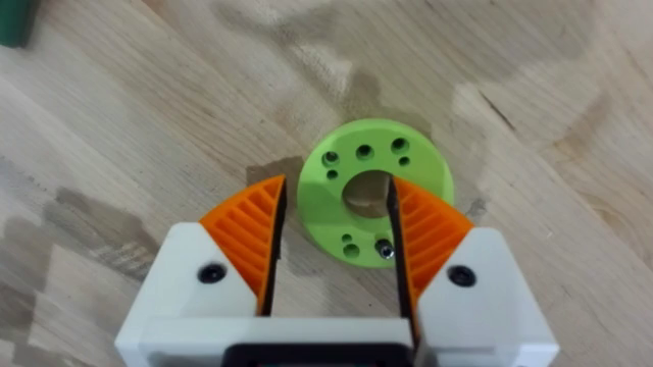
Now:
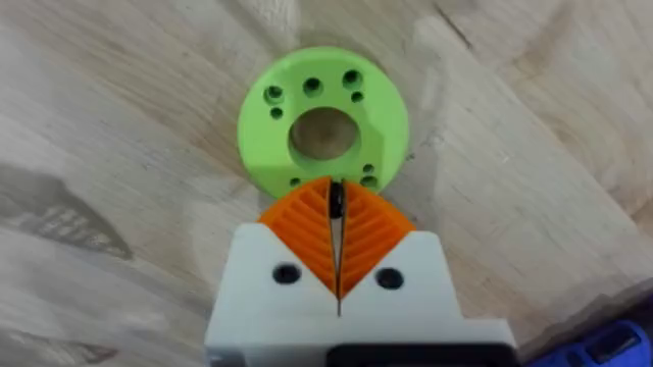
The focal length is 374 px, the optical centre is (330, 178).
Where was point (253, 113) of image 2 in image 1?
[311, 174]
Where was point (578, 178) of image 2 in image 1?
[625, 261]
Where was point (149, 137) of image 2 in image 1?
[220, 188]
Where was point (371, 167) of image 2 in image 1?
hidden
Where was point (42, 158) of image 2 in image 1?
[129, 199]
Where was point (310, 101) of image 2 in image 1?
[362, 164]
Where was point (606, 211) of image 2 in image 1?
out of view
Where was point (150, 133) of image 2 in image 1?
[222, 184]
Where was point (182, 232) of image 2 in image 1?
hidden
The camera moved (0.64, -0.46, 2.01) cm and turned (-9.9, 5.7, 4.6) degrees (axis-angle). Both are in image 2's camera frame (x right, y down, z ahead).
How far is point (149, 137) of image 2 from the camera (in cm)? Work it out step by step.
Match in image 1: (220, 188)
Lens distortion: small
With the camera's turn undone = (220, 188) rotated by (9.9, -5.7, -4.6) degrees = (176, 133)
Disparity in x = 176 − 149 = 27 px
Pixels from centre = 176 − 330 = -154 px
Depth = (focal length × move right − pixels from centre × move ahead) / disparity = (374 × 0.64 − (-154) × 2.01) / 27 = (239.36 − (-309.54)) / 27 = 548.9 / 27 = 20.3 cm
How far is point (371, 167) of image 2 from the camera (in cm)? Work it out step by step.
Match in image 1: hidden, so can't triangulate
Depth by eye ≈ 20.2 cm
